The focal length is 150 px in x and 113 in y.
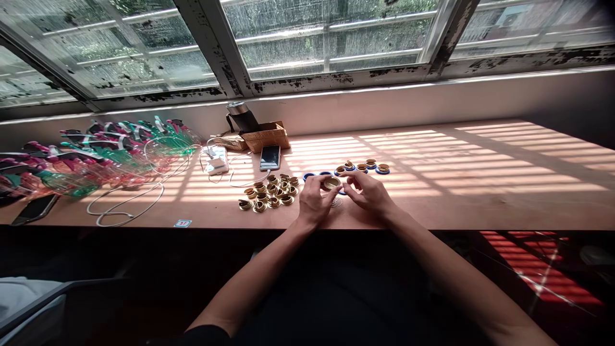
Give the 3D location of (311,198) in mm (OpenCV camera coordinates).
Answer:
(11, 73, 331)

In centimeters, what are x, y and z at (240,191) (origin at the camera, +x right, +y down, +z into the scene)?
(-22.1, 7.8, 50.0)

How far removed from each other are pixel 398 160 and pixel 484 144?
1.073 feet

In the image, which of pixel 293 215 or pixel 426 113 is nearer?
pixel 293 215

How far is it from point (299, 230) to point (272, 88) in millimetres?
748

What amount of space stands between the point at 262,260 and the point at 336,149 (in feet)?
1.775

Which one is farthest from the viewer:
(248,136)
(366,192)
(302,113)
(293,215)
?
(302,113)

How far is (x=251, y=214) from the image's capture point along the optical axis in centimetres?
42.1

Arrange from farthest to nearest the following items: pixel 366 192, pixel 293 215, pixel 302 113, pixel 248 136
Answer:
pixel 302 113, pixel 248 136, pixel 293 215, pixel 366 192

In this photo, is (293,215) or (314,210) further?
(293,215)

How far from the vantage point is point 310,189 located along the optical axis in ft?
1.116

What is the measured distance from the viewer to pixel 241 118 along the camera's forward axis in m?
0.564

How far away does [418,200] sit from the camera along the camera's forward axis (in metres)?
0.391

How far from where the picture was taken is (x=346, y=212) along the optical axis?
1.275ft

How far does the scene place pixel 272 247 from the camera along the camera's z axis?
311 mm

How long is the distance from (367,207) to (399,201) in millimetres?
132

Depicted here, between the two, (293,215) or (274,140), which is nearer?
(293,215)

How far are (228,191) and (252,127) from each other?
340 mm

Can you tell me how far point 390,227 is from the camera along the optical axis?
0.321 metres

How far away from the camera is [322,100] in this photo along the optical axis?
0.629 metres

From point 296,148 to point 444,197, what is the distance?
21.71 inches

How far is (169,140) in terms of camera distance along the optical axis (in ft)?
2.419

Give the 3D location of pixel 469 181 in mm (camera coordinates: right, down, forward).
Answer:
(453, 31, 420)
